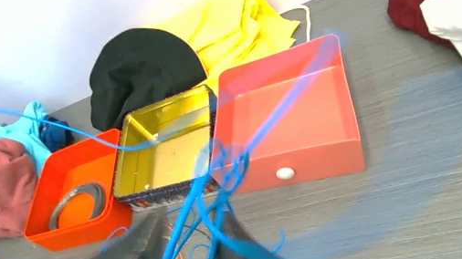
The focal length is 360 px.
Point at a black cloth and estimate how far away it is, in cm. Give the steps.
Location: (146, 66)
Edges: (91, 97), (186, 43)
Size in the image = √((186 − 91)² + (97 − 43)²) = 109 px
True size ≈ 21.3 cm
Distance = focal length × true size / size in the image = 360 × 21.3 / 109 = 70.3 cm
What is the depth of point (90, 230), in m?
0.556
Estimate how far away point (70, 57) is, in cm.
77.3
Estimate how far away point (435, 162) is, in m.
0.398
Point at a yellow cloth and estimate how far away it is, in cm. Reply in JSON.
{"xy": [234, 29], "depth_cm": 60.0}
